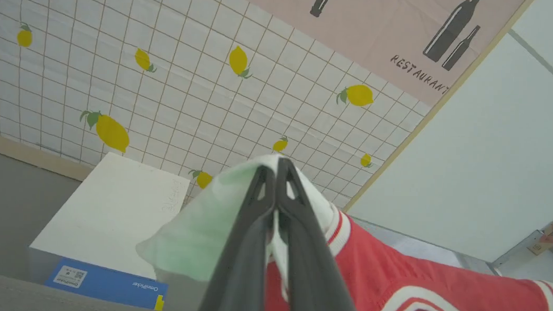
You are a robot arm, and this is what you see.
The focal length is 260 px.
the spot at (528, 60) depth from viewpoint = 0.79 m
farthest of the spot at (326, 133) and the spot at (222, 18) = the spot at (326, 133)
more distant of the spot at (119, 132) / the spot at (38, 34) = the spot at (119, 132)
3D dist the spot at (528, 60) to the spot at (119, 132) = 1.21 m
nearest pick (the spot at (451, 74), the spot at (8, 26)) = the spot at (8, 26)
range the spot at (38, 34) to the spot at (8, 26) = 0.06 m
